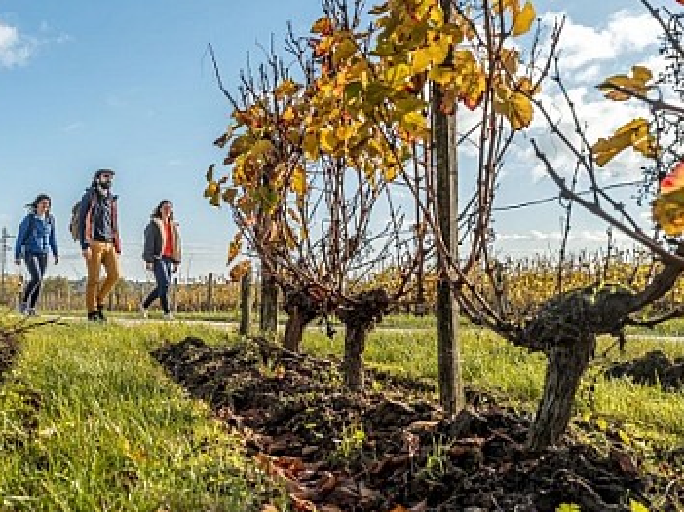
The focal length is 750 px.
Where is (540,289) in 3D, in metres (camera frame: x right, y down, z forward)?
(5.49, 0.86, 22.06)

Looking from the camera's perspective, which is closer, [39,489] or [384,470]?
[39,489]

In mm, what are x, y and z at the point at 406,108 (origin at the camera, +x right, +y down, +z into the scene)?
(237, -565, 2845)

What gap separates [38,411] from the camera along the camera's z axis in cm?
381

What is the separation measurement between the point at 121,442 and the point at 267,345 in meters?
4.09

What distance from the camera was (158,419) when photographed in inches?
139

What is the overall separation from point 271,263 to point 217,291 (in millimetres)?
23134

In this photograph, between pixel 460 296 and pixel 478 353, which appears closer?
pixel 460 296

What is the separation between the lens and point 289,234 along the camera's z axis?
17.3 ft

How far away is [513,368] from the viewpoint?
5.96m

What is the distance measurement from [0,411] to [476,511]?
260 centimetres

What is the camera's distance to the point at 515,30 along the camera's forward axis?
268cm

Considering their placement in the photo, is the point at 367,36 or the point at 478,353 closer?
the point at 367,36

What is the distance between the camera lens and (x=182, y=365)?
258 inches

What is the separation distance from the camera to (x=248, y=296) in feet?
29.4

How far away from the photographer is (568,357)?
2.72m

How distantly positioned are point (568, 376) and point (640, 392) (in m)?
2.52

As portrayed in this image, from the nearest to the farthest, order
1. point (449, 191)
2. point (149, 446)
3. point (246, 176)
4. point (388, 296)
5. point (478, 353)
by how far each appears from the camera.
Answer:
point (149, 446) → point (449, 191) → point (388, 296) → point (246, 176) → point (478, 353)

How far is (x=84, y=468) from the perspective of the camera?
2535 millimetres

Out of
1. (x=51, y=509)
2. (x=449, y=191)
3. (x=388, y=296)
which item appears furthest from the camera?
(x=388, y=296)

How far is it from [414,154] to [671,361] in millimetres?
4798

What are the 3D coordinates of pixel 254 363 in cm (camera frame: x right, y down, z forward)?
(-70, 83, 590)

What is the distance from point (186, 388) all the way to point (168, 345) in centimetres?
292
